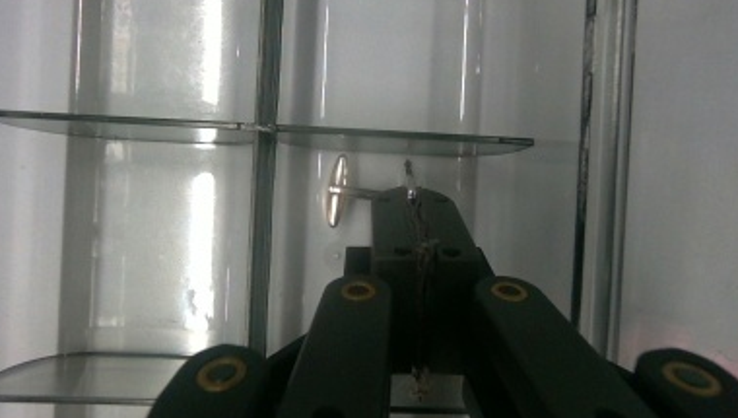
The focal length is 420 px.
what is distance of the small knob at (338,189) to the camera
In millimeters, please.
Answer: The depth is 113 mm.
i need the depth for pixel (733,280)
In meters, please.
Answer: I'd say 0.120 m.
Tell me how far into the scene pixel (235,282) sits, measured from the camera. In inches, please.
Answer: It's about 4.4 in away.
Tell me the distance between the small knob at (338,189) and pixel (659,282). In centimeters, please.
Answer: Straight line: 9.4 cm.
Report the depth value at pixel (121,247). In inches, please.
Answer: I'd estimate 4.4 in.
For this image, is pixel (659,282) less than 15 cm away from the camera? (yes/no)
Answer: Yes.
